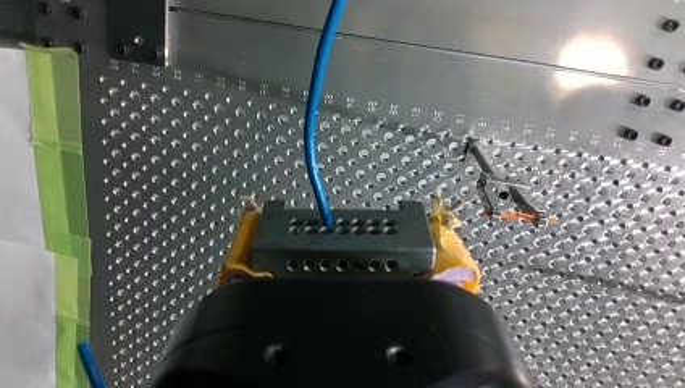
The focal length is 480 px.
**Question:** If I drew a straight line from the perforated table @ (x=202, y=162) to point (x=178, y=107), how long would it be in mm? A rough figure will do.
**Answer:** Around 56 mm

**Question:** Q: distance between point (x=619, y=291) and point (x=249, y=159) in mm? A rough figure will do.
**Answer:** Around 386 mm

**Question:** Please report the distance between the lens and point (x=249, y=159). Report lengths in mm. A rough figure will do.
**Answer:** Around 467 mm

